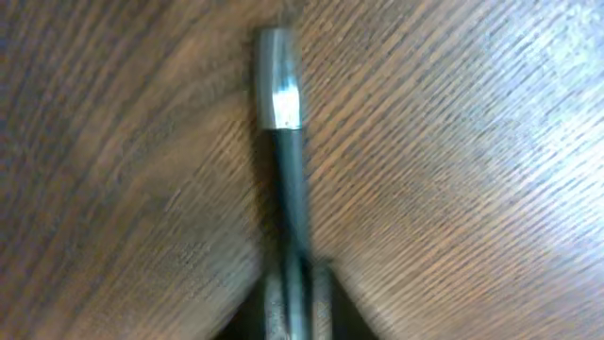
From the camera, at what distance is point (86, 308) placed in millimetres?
104

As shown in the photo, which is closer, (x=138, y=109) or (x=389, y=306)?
(x=138, y=109)

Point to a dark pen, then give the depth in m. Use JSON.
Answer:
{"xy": [287, 170], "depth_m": 0.080}

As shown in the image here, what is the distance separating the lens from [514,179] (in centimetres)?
8.2

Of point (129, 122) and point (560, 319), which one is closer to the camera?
point (129, 122)

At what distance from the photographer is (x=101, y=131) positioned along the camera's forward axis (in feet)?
0.256

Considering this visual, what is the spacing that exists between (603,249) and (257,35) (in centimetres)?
11.5

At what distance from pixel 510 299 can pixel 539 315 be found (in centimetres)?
1.4

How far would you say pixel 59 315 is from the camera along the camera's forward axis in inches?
4.16

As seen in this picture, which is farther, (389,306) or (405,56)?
(389,306)

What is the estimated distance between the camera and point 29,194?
8.6 centimetres

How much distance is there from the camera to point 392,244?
91 mm

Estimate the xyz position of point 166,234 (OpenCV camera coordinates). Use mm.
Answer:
(-39, 20, 91)

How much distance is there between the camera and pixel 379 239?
90mm

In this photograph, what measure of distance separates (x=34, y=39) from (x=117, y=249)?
0.196 feet

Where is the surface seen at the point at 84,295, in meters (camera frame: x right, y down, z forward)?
(-0.072, 0.042, 0.101)

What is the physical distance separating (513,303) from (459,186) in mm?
51

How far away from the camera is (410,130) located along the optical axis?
0.251 ft
